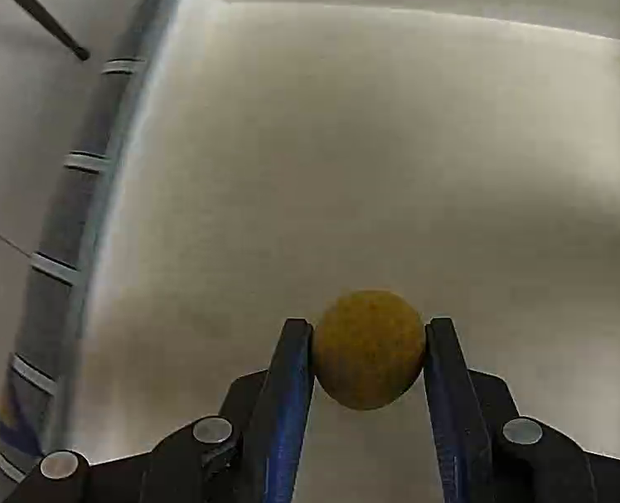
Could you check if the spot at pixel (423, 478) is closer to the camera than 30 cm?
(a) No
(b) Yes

b

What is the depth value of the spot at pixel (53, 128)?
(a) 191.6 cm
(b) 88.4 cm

b

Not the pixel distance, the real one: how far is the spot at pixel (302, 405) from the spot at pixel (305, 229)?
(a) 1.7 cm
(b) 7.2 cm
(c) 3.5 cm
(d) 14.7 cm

b

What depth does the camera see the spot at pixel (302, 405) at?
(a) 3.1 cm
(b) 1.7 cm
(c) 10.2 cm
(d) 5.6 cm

c

